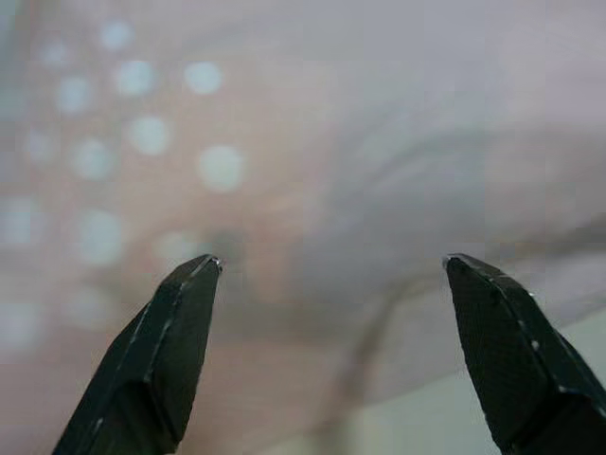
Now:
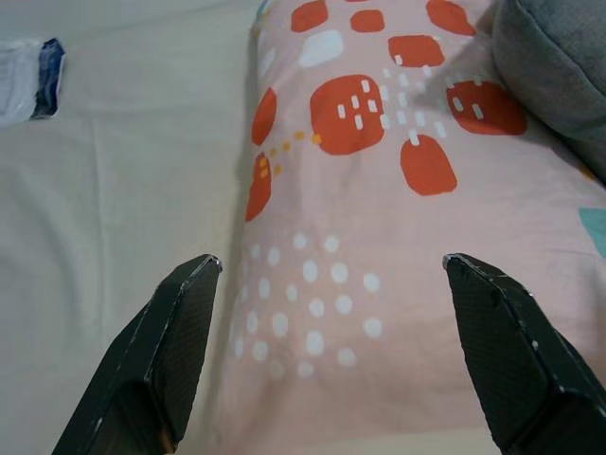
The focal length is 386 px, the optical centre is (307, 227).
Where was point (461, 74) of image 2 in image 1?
out of view
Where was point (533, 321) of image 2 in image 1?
on the gripper
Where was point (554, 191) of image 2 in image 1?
out of view
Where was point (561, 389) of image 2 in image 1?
on the gripper
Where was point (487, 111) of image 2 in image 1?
out of view
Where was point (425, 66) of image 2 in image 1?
out of view
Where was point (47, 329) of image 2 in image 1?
out of view
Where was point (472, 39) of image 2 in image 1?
out of view
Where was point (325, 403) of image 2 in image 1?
hidden
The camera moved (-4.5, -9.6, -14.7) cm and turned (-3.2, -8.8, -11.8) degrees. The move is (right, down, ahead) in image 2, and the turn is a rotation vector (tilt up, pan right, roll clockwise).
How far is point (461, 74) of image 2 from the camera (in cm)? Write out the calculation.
In image 1: out of view, so can't triangulate
Depth: about 35.5 cm
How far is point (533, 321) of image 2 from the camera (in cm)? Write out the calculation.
In image 1: it moves with the camera, so can't triangulate
Depth: about 7.6 cm
